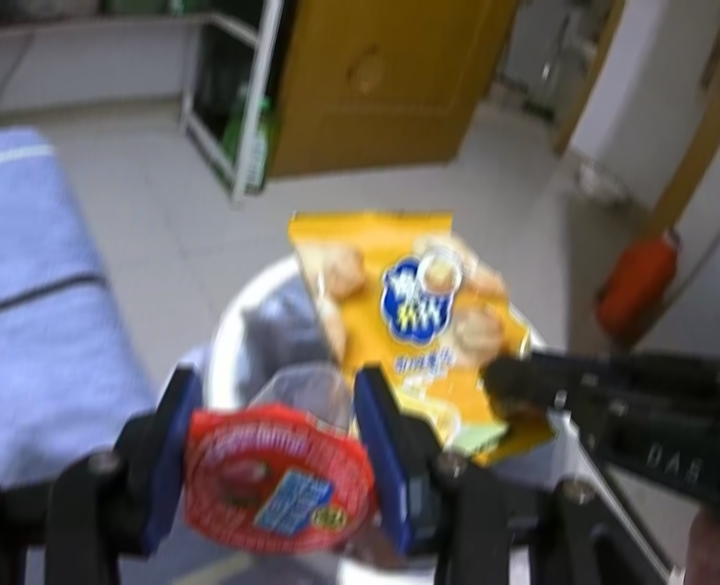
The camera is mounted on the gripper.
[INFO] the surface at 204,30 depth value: 0.958 m
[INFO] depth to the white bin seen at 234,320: 0.237 m
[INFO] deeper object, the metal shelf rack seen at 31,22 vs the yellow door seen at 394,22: The yellow door
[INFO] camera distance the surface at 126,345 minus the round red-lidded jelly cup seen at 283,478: 0.096 m
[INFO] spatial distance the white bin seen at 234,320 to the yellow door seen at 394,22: 1.020 m
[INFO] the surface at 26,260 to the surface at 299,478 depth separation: 0.100 m
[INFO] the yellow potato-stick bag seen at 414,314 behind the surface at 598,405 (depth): 0.054 m
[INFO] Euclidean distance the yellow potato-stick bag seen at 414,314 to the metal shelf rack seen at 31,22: 0.967 m
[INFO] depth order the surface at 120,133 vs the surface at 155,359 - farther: The surface at 120,133
